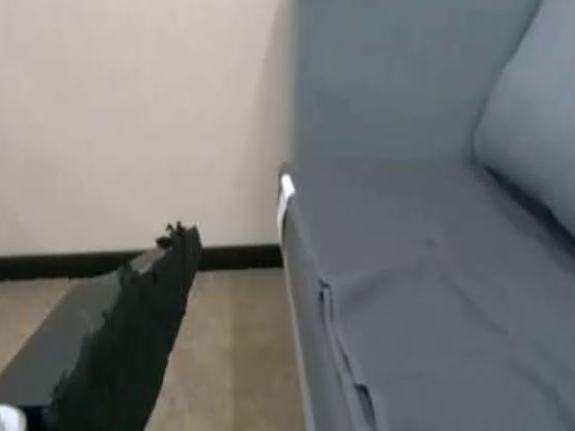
In this image, the depth of the point at (320,88) is roughly 1.016 meters.
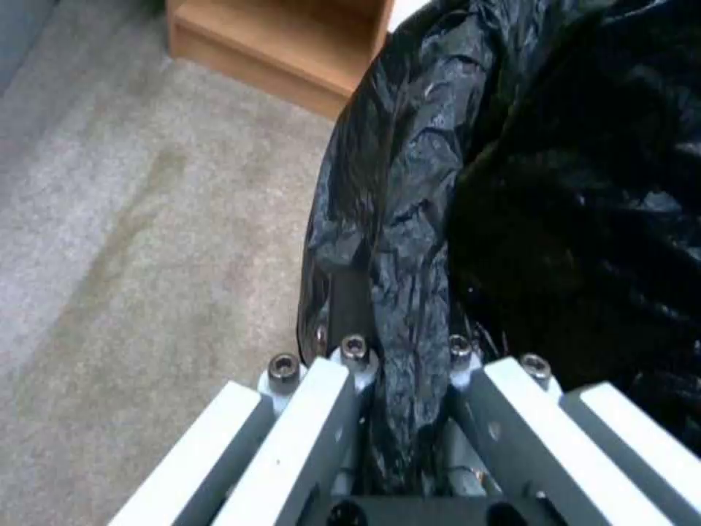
In this image, the depth of the point at (113,63) is roughly 0.623 meters.
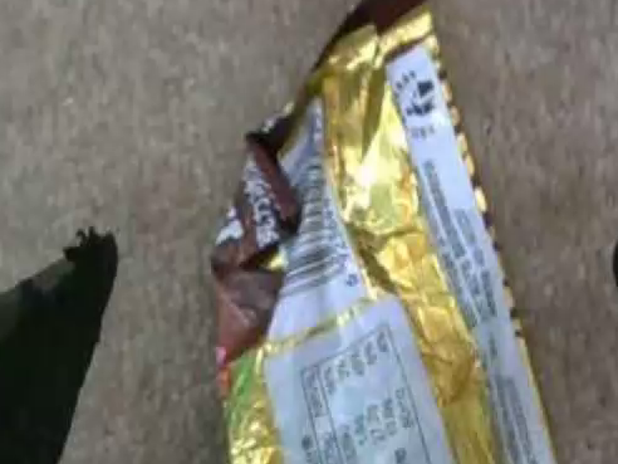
In this image, the depth of the dark-gold wrapper seen at (379,370) is roughly 0.129 meters.
